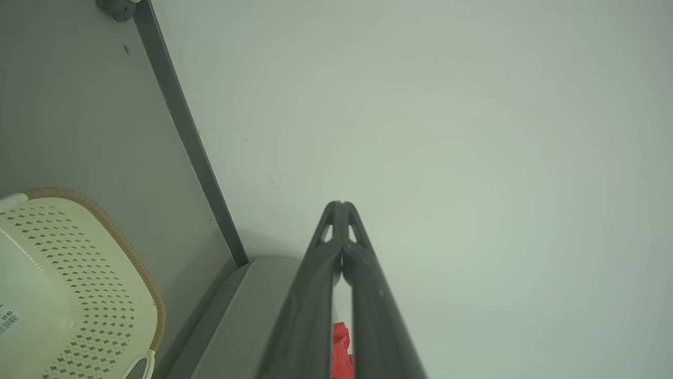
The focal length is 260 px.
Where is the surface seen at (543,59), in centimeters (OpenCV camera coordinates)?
(39.3, -27.2, 46.8)

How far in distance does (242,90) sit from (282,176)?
222 millimetres

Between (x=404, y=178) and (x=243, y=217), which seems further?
(x=243, y=217)

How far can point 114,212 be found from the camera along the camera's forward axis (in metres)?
0.46

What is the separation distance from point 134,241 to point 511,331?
46.84 inches

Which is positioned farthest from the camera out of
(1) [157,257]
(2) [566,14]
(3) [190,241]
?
(3) [190,241]

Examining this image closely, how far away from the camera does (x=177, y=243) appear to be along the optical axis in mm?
618

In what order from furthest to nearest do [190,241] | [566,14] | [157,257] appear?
[190,241] → [157,257] → [566,14]

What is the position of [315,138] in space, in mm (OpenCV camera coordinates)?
(-57, -148, 603)

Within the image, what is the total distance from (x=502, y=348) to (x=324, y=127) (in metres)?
1.08

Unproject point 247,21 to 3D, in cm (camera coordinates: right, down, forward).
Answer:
(-18.4, -35.5, 48.7)

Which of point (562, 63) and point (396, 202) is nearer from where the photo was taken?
point (562, 63)

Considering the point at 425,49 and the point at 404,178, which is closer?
the point at 425,49

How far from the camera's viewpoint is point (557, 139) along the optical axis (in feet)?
1.76

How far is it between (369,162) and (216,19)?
0.44 meters

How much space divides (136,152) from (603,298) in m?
1.36

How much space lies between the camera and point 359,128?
58.1 centimetres

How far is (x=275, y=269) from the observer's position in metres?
0.77

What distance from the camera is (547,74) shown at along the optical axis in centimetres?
47.9

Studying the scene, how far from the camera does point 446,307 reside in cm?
86.6

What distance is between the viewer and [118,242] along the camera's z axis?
0.34m

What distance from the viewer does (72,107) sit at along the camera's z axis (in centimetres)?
38.9

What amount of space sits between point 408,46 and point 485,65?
15.8cm
